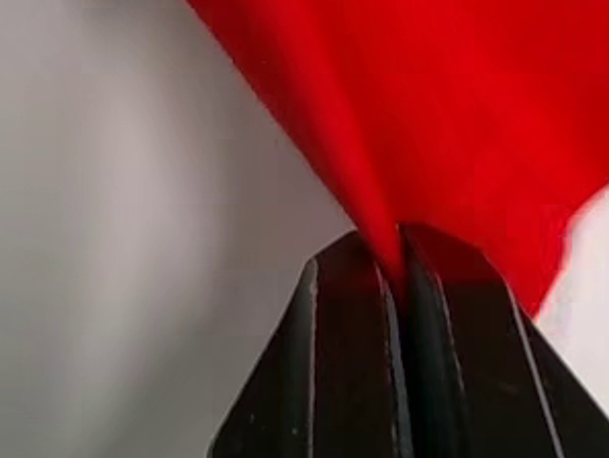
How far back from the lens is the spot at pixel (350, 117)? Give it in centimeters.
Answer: The spot at pixel (350, 117) sits about 9.9cm away.
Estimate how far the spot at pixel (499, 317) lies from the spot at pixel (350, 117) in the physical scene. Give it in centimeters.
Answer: It comes to 3.6cm.
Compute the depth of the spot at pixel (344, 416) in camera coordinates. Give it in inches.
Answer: It's roughly 2.6in from the lens.
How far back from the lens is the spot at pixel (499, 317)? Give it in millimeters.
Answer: About 72mm from the camera.
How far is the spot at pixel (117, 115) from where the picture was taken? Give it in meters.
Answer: 0.105m or so.
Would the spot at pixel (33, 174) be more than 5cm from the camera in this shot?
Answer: yes
